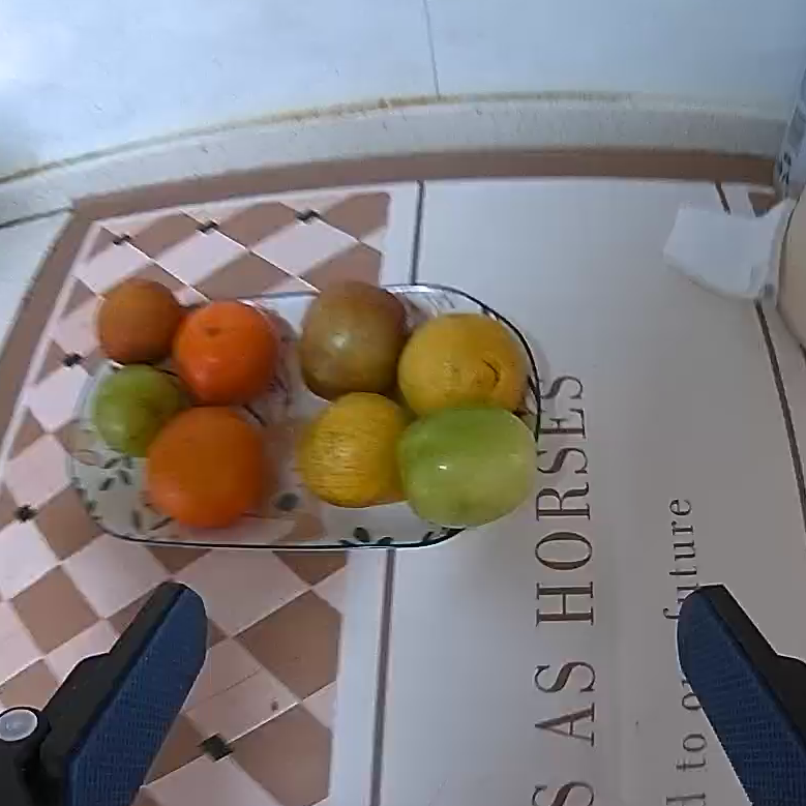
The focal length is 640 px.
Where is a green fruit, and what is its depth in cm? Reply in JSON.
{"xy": [464, 461], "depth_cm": 26.2}
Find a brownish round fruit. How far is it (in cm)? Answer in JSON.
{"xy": [142, 317], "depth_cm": 33.5}
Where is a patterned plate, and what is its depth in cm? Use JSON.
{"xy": [108, 480], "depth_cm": 34.2}
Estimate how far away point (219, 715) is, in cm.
28.8
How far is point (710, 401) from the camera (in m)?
0.35
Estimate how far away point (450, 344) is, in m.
0.30
